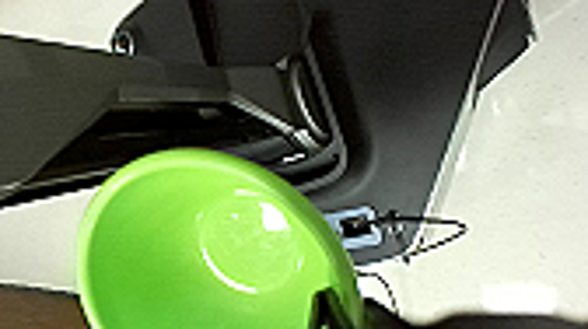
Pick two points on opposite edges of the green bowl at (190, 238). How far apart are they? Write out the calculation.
True span ≈ 11.6 cm
Edges: (78, 238), (337, 238)
Span in the image = 337 − 78 = 259 px
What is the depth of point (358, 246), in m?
0.414
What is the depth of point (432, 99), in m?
0.371
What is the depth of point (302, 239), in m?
0.159
